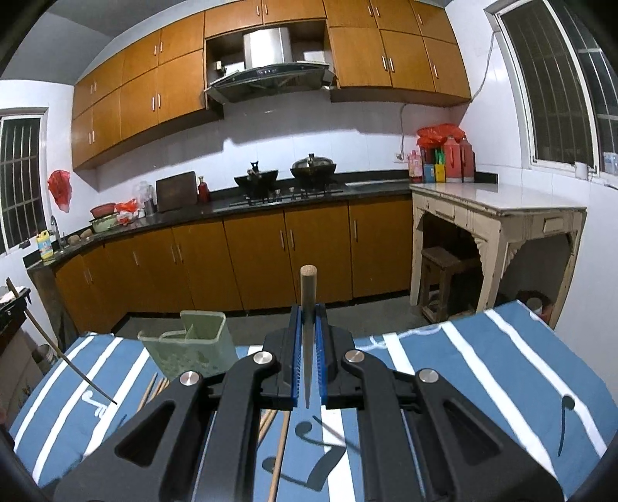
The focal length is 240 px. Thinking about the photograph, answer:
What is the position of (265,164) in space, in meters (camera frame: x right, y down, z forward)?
(-0.342, -0.692, 1.813)

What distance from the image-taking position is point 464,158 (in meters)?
1.456

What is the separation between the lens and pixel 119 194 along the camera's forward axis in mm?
1824

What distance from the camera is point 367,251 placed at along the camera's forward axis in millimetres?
1469

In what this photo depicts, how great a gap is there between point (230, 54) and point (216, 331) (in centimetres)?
218.4

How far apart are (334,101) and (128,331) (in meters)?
2.513

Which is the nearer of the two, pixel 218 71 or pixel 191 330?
pixel 191 330

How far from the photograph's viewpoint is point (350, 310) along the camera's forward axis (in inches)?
61.54

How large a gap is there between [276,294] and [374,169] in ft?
4.129

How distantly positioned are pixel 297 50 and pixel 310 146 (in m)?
0.923

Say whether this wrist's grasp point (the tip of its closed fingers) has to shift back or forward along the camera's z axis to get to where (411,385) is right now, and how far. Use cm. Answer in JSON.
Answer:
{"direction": "back", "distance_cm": 7.0}

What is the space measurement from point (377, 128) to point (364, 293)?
1327 millimetres

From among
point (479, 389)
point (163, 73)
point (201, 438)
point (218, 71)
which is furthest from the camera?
point (218, 71)

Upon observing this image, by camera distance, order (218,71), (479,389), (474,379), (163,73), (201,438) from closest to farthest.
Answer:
(201,438) < (479,389) < (474,379) < (163,73) < (218,71)

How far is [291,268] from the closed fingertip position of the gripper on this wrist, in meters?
1.380

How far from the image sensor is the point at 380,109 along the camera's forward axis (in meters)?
1.671

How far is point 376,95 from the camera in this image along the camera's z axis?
148.3 cm

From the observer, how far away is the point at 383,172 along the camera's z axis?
1.828 meters

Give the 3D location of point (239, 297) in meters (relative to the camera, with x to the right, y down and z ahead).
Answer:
(-0.474, 0.322, 1.574)

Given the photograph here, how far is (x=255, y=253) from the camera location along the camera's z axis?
4.785 ft

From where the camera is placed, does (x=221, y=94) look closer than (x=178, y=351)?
No

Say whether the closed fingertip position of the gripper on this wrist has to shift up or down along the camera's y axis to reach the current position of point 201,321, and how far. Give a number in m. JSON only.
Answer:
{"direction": "down", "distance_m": 0.066}

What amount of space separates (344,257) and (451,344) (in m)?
1.121

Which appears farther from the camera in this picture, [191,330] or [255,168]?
[255,168]

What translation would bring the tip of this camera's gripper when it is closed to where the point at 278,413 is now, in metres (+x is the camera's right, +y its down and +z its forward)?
(-0.046, 0.205, 0.162)

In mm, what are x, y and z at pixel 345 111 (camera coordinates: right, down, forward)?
(300, -1129, 1683)

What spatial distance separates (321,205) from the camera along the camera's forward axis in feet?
4.490
